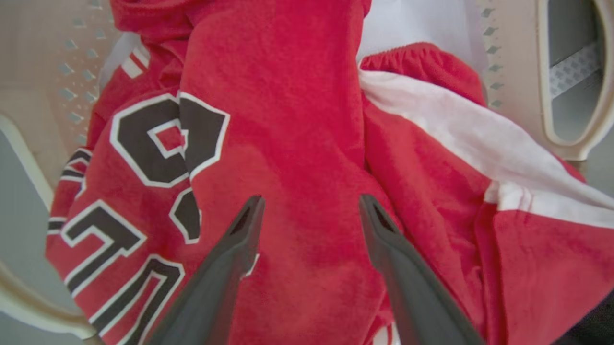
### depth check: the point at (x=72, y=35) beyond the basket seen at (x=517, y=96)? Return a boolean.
false

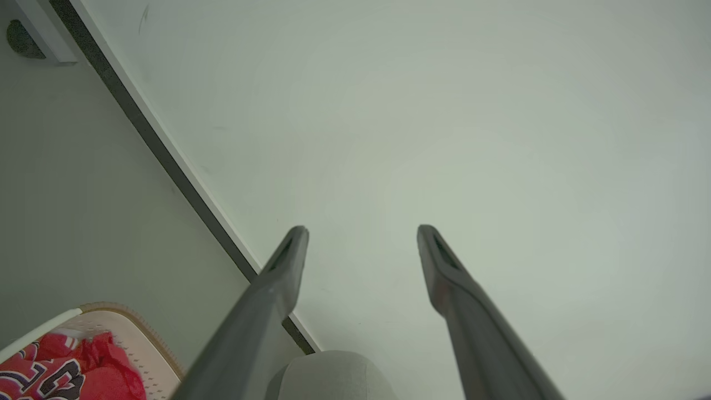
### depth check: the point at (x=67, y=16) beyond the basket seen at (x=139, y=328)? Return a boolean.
true

